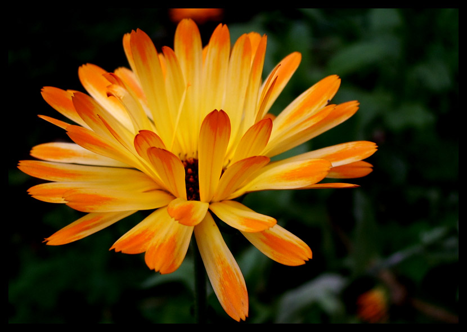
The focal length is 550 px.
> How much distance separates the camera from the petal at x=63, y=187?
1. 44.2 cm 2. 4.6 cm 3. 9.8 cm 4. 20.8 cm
3.
